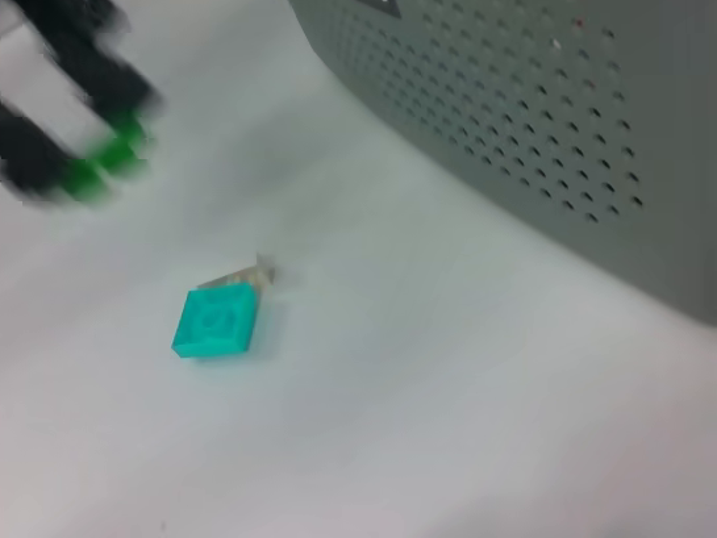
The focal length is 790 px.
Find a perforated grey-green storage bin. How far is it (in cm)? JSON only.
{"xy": [530, 41], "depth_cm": 22.7}
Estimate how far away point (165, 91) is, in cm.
52.0
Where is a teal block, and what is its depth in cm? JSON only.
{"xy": [219, 315], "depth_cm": 34.6}
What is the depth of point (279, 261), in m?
0.373
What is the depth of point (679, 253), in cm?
24.1
